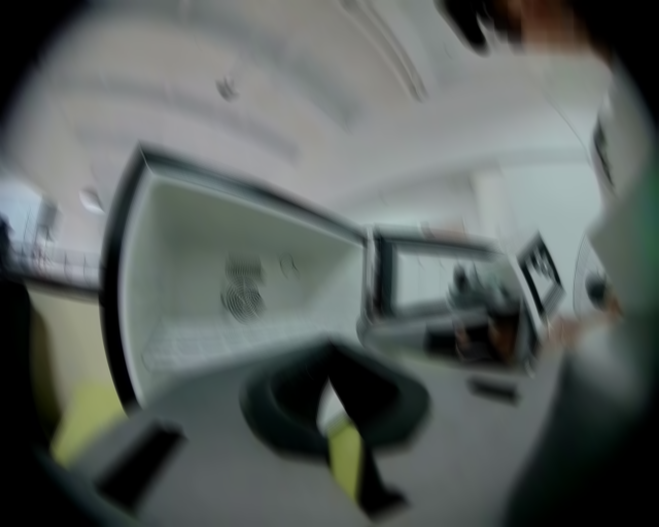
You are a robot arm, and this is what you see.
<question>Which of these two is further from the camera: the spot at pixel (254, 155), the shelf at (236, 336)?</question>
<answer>The spot at pixel (254, 155).</answer>
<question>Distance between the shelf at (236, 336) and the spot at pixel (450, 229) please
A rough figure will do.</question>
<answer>3.0 m.</answer>
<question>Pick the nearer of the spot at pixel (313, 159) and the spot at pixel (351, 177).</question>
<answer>The spot at pixel (351, 177).</answer>
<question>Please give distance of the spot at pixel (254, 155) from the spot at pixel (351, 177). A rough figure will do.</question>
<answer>1.6 m.</answer>
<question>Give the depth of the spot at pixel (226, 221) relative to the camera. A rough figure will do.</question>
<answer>0.2 m.</answer>
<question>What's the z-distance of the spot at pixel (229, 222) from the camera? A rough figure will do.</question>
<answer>0.2 m.</answer>
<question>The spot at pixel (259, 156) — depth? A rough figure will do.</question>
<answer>2.2 m.</answer>
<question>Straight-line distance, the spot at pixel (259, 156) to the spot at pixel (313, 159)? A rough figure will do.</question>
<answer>0.9 m.</answer>
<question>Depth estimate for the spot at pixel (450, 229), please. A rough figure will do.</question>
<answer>2.2 m.</answer>
